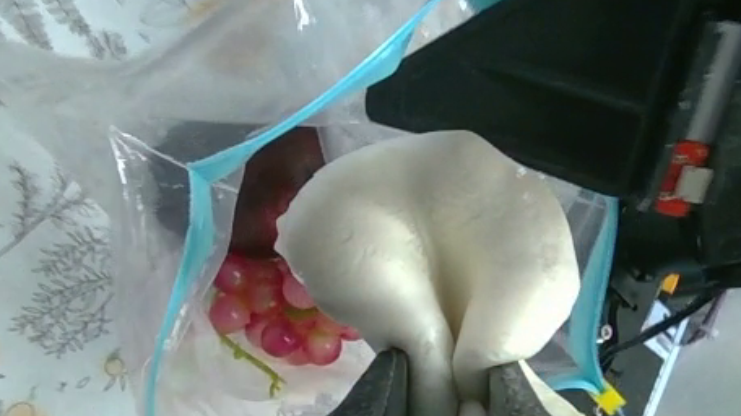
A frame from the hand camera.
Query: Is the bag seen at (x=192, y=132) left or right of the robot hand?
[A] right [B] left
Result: B
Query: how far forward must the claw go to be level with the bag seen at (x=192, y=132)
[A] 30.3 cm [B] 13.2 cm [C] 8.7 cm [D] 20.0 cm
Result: D
